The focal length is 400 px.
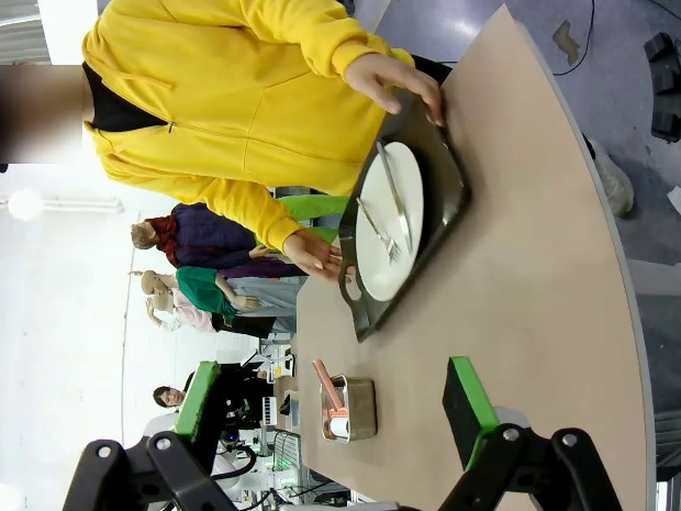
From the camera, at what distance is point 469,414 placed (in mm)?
108

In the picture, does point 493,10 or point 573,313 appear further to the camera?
point 493,10

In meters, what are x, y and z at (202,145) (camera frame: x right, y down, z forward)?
(-0.244, -0.196, 0.662)

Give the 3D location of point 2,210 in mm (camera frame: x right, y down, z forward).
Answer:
(-4518, -634, 3934)

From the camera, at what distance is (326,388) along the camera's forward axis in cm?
74.2

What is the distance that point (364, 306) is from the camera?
728 millimetres

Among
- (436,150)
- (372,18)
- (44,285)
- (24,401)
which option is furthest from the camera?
(44,285)

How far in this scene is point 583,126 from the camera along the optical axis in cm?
112.8

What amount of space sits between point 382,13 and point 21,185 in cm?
491.3

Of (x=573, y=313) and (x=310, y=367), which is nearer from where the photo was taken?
(x=573, y=313)

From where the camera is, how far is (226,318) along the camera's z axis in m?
2.680

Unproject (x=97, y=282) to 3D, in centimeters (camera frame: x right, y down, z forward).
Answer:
(-295.9, 32.0, 422.3)

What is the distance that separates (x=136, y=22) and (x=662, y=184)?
1.292 m

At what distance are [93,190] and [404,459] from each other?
5297 millimetres

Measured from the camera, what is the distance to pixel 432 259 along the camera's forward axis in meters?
0.546

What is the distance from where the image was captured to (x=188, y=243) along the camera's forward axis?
8.392 ft

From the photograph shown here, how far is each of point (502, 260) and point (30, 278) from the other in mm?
5345

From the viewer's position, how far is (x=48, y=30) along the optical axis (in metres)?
2.522

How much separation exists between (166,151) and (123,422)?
14.407 ft

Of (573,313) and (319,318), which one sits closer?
(573,313)

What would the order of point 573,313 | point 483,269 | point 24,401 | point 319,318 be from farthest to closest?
point 24,401, point 319,318, point 483,269, point 573,313

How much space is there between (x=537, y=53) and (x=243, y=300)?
2366 millimetres

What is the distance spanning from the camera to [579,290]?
29.8cm
